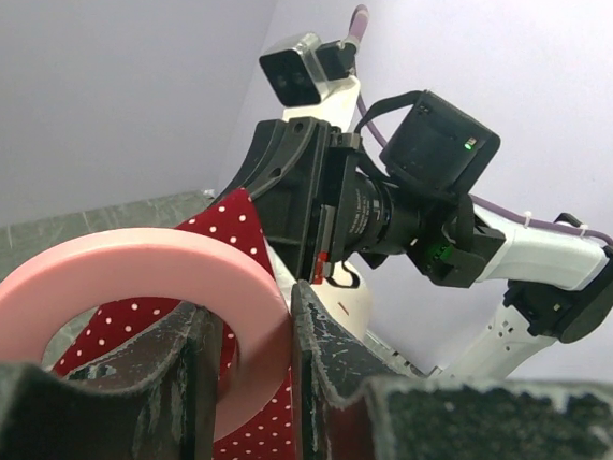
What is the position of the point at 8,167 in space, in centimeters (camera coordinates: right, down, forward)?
(-51.6, -10.9, 76.5)

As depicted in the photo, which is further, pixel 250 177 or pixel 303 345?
pixel 250 177

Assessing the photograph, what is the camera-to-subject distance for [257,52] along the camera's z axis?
105.9cm

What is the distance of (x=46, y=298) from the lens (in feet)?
0.30

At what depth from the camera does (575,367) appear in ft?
2.75

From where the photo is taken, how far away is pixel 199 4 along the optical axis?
869 millimetres

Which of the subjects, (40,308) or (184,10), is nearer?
(40,308)

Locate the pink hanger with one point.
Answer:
(136, 254)

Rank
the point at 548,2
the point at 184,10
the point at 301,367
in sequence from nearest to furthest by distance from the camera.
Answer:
1. the point at 301,367
2. the point at 548,2
3. the point at 184,10

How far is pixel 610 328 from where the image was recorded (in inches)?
31.54

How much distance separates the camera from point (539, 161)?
2.623 feet

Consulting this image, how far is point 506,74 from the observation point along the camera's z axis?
2.618 ft

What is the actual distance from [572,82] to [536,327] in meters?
0.43

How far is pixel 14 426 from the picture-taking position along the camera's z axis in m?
0.03

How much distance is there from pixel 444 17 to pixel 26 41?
2.280ft

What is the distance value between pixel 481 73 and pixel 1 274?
88.2 cm

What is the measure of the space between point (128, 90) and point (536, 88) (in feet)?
2.37

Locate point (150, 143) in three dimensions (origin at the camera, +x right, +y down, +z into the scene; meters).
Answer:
(-0.337, -0.187, 0.981)
